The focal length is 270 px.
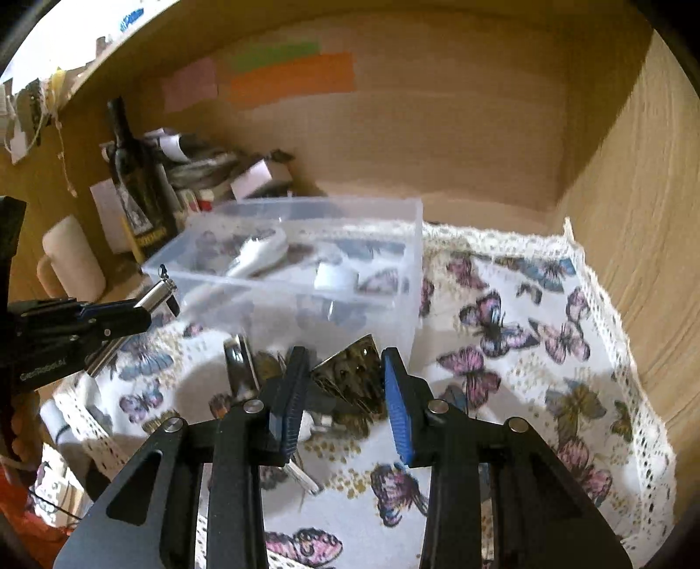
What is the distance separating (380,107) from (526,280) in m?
0.298

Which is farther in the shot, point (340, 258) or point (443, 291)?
point (340, 258)

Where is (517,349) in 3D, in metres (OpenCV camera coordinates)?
(0.155, 0.052, 0.200)

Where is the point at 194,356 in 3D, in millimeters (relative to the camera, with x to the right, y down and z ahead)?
(-141, 62, 224)

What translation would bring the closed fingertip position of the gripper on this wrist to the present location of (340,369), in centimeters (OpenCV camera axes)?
(-0.2, -0.1, -1.1)

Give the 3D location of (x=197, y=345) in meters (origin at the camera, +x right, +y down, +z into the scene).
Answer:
(-0.142, 0.053, 0.235)

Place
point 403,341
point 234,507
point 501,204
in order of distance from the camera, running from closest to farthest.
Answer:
point 234,507, point 403,341, point 501,204

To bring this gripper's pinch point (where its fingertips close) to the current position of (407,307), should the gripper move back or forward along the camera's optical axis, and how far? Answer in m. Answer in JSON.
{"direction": "forward", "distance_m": 0.026}

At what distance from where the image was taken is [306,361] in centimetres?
11.2

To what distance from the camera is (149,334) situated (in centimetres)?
24.8

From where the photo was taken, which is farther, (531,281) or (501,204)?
(501,204)

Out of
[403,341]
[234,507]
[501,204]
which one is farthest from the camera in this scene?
[501,204]

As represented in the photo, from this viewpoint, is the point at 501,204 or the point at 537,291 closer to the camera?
the point at 537,291

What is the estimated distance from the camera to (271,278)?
1.005ft

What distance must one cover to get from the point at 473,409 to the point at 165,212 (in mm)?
460

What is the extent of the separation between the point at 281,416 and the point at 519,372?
199 mm

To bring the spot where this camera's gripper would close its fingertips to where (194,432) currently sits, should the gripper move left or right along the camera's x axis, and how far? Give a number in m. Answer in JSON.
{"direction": "left", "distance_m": 0.048}

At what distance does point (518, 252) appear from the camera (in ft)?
0.969

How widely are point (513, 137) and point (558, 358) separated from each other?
299mm

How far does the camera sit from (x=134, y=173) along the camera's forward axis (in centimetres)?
27.3

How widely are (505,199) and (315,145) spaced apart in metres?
0.307

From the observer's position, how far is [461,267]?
0.294 m

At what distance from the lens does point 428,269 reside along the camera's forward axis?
0.298 metres

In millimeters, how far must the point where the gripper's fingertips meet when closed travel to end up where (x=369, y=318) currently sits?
49

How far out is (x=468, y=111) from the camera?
282 mm

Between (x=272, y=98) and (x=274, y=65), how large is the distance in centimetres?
5.8

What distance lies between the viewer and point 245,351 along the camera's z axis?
0.226 metres
